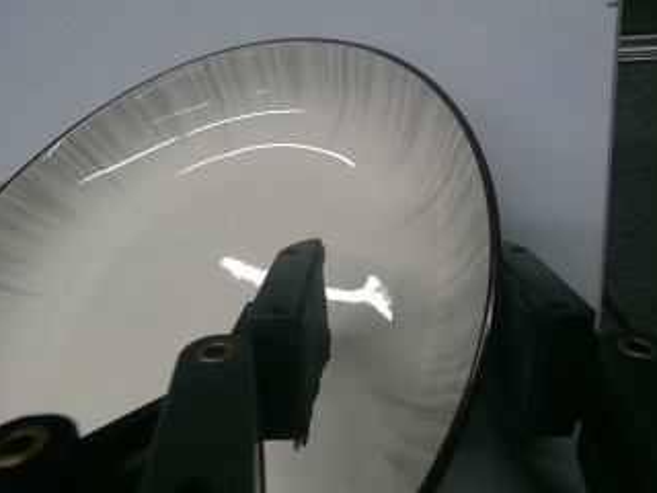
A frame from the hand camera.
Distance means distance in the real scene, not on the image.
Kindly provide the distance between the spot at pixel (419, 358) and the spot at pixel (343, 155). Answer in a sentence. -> The spot at pixel (343, 155) lies at a distance from the spot at pixel (419, 358) of about 7.4 centimeters.
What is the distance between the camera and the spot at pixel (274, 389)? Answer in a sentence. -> The distance between the lens and the spot at pixel (274, 389) is 7.3 centimeters.
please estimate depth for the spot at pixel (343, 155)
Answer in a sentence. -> Relative to the camera, the spot at pixel (343, 155) sits at a depth of 14.3 centimeters.
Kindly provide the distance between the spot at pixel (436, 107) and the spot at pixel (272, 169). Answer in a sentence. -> The spot at pixel (436, 107) and the spot at pixel (272, 169) sit about 7.6 centimeters from each other.
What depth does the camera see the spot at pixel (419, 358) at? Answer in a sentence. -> The z-distance from the camera to the spot at pixel (419, 358) is 9.3 centimeters.
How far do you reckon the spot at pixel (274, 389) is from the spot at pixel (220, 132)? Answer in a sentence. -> In the real scene, the spot at pixel (274, 389) and the spot at pixel (220, 132) are separated by 12.5 centimeters, point to point.
